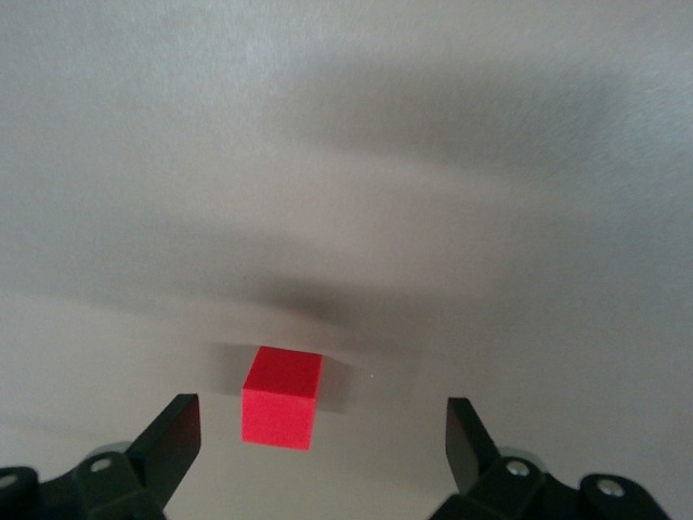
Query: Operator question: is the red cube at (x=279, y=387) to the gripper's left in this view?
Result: yes
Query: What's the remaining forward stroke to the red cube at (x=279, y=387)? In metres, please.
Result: 0.032 metres
